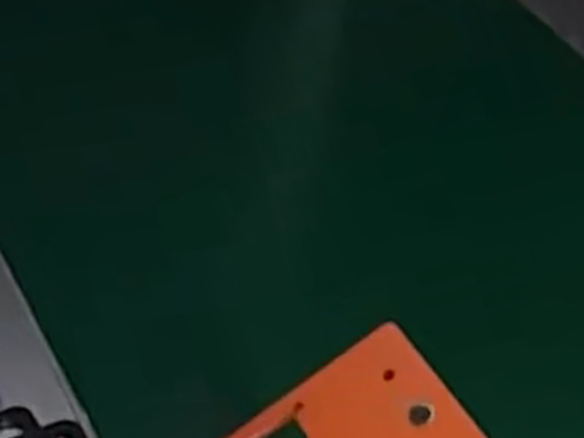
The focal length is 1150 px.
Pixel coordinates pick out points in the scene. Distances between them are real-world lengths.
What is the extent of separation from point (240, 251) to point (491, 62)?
0.793 feet

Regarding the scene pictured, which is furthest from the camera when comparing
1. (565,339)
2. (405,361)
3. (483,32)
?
(565,339)

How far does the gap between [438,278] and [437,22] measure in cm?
21.6

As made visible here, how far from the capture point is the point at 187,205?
88.8cm

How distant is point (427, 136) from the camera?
2.851ft

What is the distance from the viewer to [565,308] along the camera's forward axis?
0.94 m

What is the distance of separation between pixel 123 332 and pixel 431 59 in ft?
1.07

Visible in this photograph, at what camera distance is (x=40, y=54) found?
2.698 ft

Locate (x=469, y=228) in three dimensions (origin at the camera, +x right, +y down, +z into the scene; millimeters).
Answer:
(138, 8, 913)

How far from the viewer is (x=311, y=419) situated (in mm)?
347

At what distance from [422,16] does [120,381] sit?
377 millimetres

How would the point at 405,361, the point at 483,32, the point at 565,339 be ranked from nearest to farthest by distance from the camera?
the point at 405,361 → the point at 483,32 → the point at 565,339

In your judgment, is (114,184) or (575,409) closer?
(114,184)

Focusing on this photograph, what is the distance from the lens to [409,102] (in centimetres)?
85.1

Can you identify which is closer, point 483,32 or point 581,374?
point 483,32

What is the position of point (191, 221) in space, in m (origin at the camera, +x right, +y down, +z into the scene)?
(-0.078, 0.002, 0.894)

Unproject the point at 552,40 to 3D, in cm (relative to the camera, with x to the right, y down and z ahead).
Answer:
(17.4, -11.9, 79.9)

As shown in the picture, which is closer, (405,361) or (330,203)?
(405,361)

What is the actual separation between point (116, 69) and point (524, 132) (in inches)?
11.81

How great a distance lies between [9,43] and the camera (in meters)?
0.82

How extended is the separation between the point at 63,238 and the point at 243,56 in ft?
0.65

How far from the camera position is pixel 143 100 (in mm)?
849

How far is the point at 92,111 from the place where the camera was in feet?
2.77
